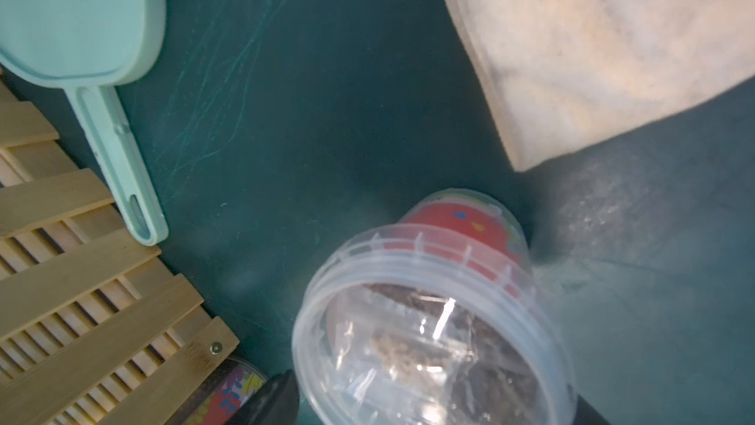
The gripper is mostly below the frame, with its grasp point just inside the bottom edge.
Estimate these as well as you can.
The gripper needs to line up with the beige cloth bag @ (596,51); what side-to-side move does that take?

That's 0.052 meters right.

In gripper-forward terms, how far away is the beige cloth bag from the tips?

That'd be 0.033 meters.

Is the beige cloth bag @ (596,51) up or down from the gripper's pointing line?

It's up.

